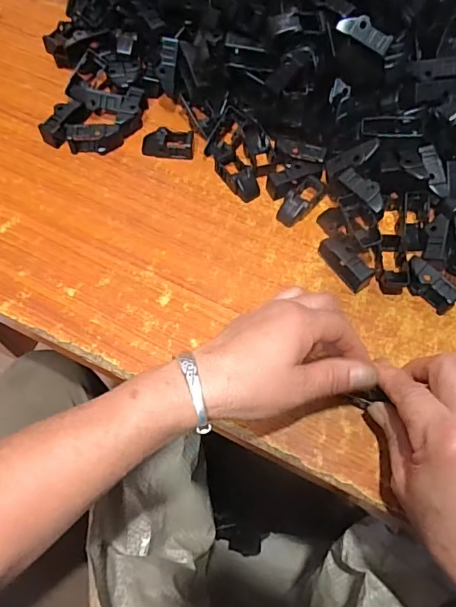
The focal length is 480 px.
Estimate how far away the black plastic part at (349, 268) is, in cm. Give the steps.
Edge pixels: (322, 240), (367, 285)
Physical span ≈ 5.4 cm
Span in the image = √((367 - 322)² + (285 - 240)²) = 64 px
Depth = focal length · physical span / span in the image = 480 · 5.4 / 64 = 40.5 cm
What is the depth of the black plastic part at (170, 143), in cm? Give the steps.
Edge pixels: (142, 141), (193, 145)
Physical span ≈ 4.9 cm
Span in the image = √((193 - 142)² + (145 - 141)²) = 51 px
Depth = focal length · physical span / span in the image = 480 · 4.9 / 51 = 46.1 cm
